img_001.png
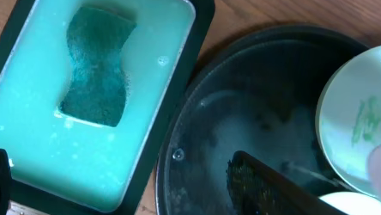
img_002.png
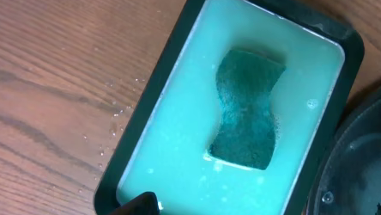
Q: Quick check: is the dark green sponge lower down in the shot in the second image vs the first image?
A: yes
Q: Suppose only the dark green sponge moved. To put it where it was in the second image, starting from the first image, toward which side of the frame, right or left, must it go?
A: right
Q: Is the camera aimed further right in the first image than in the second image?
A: yes
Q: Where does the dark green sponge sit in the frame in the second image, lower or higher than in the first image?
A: lower
